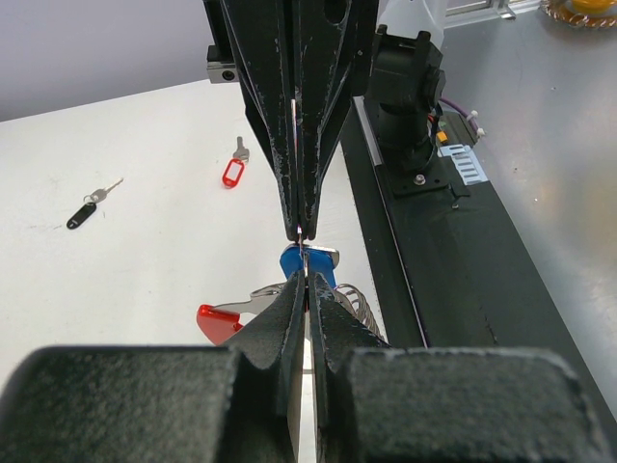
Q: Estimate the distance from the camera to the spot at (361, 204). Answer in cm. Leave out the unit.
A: 47.7
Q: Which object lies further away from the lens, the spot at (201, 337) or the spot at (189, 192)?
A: spot at (189, 192)
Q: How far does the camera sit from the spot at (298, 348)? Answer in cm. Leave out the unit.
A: 8.4
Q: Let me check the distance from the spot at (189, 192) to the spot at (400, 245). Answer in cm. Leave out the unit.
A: 29.7
